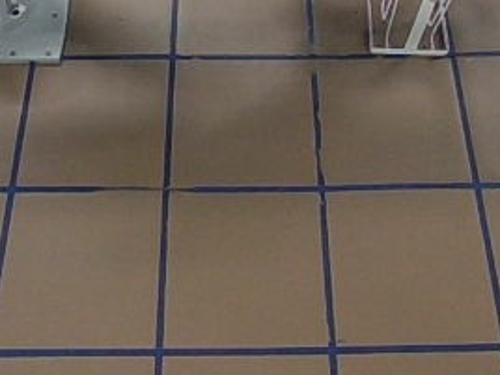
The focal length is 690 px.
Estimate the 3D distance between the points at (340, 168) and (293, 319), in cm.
24.3
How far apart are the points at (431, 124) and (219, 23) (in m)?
0.402
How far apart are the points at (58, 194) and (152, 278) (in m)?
0.200
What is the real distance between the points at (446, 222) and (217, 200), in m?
0.347
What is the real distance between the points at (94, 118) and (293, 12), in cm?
39.5
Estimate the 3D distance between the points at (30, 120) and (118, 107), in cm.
14.3
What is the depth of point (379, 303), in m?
0.976
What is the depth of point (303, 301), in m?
0.977
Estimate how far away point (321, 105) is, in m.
1.132
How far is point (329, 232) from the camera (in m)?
1.026
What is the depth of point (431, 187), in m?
1.059
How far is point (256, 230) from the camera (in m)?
1.029
